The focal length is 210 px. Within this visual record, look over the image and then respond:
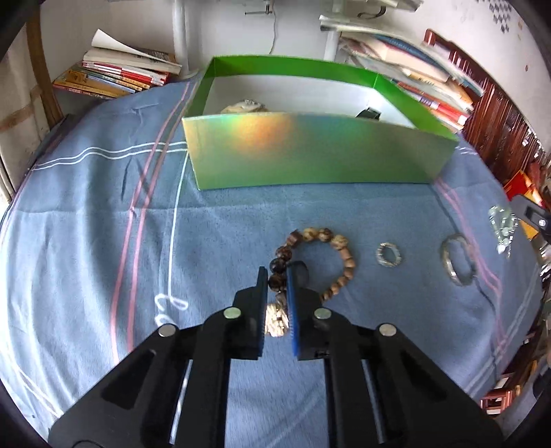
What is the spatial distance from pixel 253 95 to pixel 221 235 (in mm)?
230

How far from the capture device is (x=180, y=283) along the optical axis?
0.432ft

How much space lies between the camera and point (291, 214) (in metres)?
0.173

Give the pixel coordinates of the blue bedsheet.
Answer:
(86,224)

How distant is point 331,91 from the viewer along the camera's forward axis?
11.39 inches

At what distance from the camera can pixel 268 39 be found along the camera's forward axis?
0.384 m

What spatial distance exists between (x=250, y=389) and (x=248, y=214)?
0.129 m

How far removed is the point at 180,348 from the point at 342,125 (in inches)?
6.39

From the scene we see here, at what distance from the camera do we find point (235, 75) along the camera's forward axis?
258 millimetres

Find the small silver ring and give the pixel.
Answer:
(389, 254)

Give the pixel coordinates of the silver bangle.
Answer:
[458,264]

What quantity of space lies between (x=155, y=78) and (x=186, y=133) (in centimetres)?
33.2

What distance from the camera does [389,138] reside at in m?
0.152

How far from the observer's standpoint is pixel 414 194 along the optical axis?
0.667 feet

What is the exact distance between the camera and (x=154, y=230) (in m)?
0.153

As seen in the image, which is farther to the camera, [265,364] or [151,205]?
[151,205]

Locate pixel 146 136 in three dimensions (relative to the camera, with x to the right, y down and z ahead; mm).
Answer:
(-169, -108, 225)

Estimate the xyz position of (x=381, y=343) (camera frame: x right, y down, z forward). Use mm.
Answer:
(36, 43, 57)

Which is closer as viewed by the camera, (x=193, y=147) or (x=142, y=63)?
(x=193, y=147)

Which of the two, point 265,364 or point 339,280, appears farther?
point 339,280

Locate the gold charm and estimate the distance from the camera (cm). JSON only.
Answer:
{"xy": [276, 319], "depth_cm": 11.4}

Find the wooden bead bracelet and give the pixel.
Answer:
(315,262)
